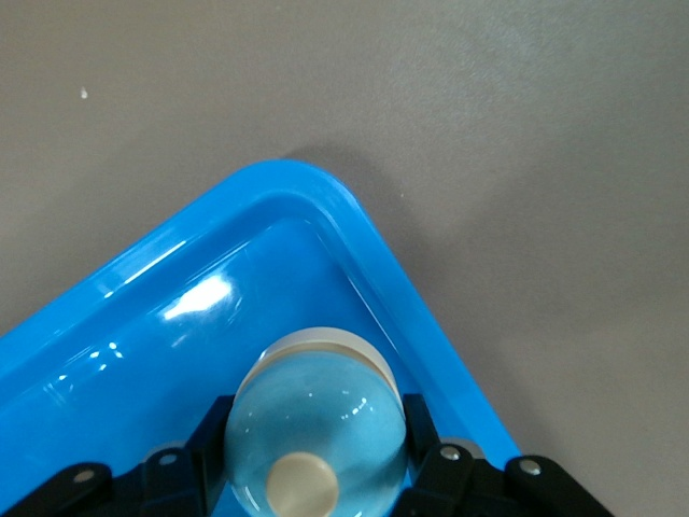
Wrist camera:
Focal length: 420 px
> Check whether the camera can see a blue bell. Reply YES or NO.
YES
